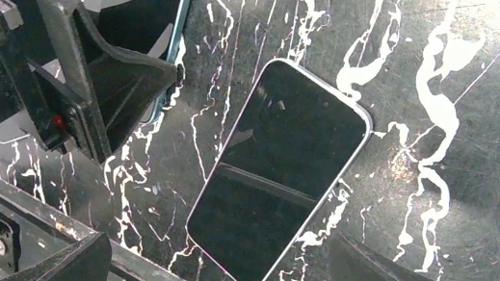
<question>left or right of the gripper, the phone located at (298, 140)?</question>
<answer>Right.</answer>
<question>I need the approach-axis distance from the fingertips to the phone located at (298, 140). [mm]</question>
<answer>95 millimetres.</answer>
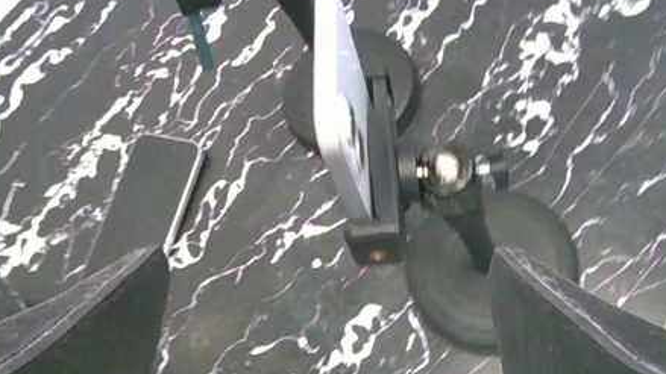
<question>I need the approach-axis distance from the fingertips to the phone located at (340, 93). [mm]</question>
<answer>90 millimetres.</answer>
